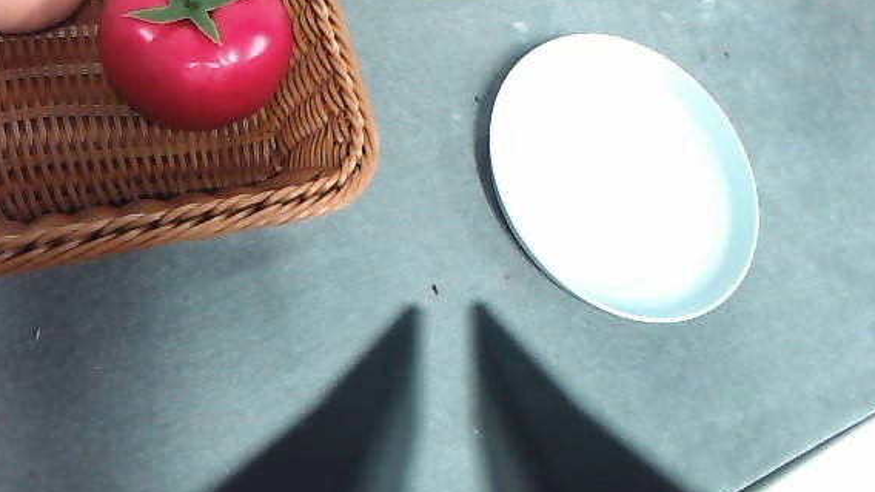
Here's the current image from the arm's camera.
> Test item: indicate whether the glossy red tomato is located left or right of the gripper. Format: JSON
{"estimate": "left"}
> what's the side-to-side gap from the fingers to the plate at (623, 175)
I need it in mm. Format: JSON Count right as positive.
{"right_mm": 110}
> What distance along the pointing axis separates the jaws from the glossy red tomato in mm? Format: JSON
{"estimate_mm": 183}
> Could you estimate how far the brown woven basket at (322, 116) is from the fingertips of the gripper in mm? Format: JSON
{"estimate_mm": 227}
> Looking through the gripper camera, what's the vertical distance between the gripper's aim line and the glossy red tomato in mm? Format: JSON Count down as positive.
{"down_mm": -10}
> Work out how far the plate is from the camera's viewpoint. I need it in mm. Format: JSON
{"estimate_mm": 442}
